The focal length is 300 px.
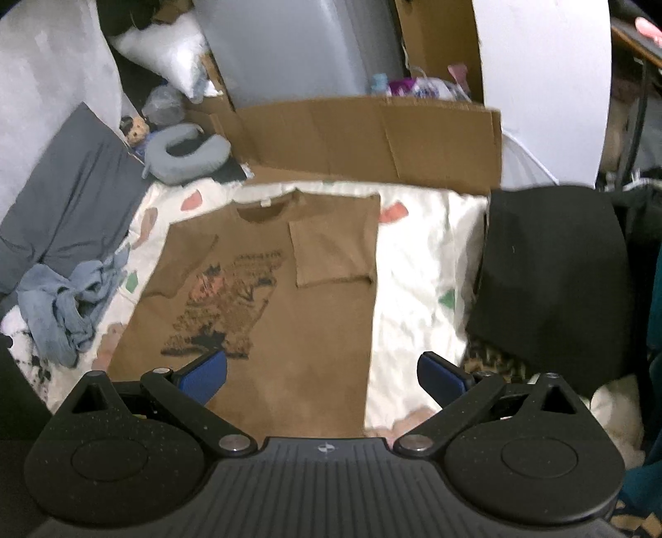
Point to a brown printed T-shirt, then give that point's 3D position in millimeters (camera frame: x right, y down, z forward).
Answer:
[265, 306], at (-111, 45, 544)

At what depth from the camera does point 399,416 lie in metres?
0.36

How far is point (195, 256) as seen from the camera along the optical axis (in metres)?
0.70

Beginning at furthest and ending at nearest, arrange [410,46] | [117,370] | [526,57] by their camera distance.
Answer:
[410,46], [117,370], [526,57]

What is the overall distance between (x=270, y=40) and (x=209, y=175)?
0.46m

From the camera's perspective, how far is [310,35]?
0.56 m

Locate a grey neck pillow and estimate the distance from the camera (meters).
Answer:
(186, 153), 0.876 meters

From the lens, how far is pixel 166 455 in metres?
0.05

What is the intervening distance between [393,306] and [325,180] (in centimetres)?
48.5

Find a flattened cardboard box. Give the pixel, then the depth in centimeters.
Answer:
(372, 141), 65.8 centimeters

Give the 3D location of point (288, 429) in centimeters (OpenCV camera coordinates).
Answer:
(-5.4, 20.2, 38.7)

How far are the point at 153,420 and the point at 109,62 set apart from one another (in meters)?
1.20

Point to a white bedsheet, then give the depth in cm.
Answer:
(418, 298), 47.0 cm

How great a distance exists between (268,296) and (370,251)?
0.20 metres

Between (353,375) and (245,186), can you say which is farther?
(245,186)

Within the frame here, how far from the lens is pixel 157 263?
0.73 meters

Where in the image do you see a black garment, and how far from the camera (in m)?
(550, 273), 0.318 m

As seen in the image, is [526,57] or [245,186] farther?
[245,186]

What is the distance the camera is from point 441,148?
55.0 centimetres

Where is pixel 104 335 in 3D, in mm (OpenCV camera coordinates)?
(-568, 137, 628)

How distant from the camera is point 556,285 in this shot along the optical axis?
31.0cm

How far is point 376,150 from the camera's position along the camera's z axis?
0.68 metres
